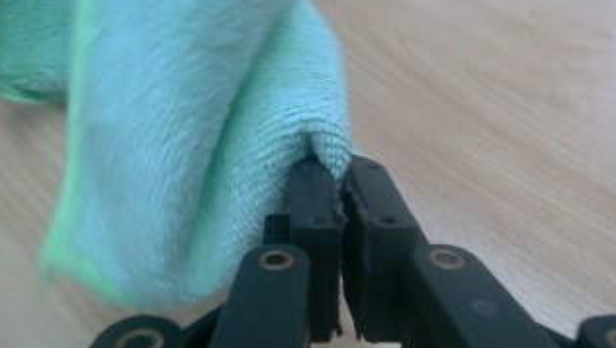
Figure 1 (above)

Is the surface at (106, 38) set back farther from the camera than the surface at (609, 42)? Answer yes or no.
No
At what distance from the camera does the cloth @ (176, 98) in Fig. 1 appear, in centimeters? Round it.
9 cm
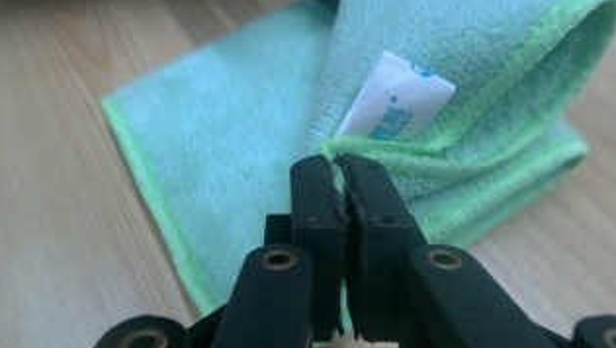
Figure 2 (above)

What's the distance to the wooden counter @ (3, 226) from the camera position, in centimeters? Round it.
16 cm
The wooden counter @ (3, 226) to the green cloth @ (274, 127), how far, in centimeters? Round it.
11 cm
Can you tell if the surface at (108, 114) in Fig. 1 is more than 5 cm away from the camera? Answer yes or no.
Yes
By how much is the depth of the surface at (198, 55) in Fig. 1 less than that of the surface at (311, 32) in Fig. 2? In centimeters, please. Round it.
10 cm
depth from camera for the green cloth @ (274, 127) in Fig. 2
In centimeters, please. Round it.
17 cm
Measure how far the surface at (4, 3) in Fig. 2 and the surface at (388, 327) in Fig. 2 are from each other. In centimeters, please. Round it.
27 cm
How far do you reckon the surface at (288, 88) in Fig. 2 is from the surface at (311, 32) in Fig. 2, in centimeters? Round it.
3 cm
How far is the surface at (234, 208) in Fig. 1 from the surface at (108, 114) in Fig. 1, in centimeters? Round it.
3 cm
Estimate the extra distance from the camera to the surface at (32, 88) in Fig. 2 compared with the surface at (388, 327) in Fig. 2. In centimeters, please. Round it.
12 cm
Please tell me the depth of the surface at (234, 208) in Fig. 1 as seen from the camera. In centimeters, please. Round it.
10 cm
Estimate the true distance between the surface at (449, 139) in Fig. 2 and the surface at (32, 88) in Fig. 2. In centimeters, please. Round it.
19 cm
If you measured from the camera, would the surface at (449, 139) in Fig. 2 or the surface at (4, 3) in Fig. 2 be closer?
The surface at (449, 139) in Fig. 2
